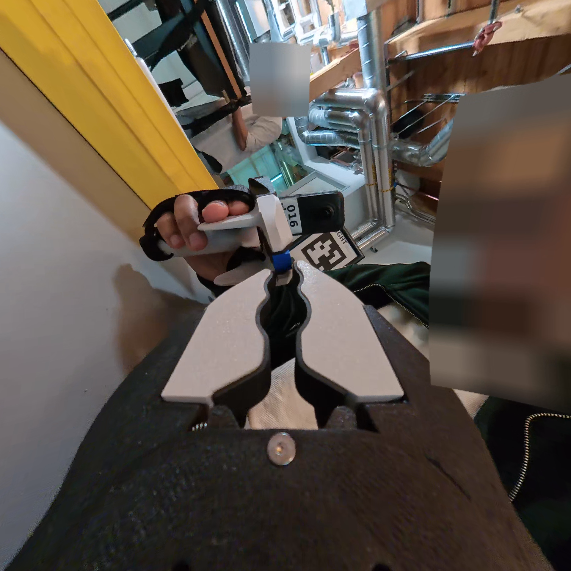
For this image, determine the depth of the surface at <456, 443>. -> About 5.4 cm
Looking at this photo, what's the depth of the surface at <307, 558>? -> About 3.7 cm
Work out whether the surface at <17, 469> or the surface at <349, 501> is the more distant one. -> The surface at <17, 469>
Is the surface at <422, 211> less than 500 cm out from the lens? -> Yep
